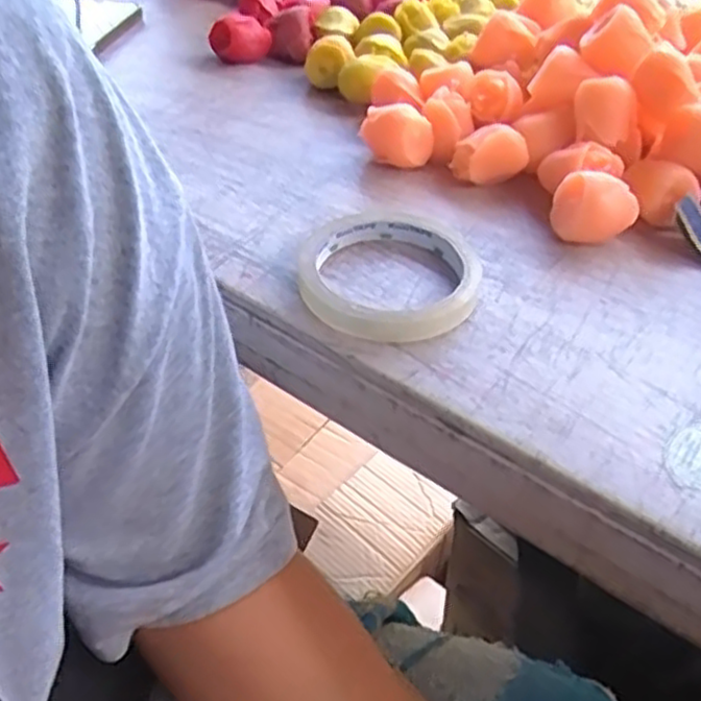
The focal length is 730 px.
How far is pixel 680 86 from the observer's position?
42.4 cm

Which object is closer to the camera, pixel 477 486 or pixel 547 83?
pixel 477 486

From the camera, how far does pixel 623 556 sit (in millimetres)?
291

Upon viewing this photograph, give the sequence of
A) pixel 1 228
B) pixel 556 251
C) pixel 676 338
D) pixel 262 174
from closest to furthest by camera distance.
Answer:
1. pixel 1 228
2. pixel 676 338
3. pixel 556 251
4. pixel 262 174

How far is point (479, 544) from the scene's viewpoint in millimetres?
666

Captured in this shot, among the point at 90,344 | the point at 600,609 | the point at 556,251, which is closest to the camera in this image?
the point at 90,344

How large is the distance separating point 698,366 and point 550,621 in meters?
0.35

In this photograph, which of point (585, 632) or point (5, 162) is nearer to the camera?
point (5, 162)

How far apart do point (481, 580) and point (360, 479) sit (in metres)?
0.27

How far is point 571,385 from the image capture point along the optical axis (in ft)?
1.08

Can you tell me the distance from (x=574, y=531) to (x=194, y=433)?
159mm

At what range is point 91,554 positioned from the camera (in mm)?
297

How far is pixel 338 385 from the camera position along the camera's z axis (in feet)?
1.16

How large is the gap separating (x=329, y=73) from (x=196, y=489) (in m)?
0.36

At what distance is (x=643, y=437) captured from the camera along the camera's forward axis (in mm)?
310

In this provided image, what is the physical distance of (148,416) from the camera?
0.861ft

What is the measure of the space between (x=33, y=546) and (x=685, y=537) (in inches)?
9.11

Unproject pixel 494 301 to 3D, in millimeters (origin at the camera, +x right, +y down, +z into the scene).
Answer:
(73, -24, 370)

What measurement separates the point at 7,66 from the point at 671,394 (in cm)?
28.6

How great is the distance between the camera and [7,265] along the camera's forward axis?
0.630 feet

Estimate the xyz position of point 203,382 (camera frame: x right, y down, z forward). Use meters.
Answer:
(-0.057, 0.012, 0.287)

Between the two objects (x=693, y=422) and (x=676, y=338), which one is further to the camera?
(x=676, y=338)

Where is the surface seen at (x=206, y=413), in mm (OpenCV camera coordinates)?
(-58, 25, 294)
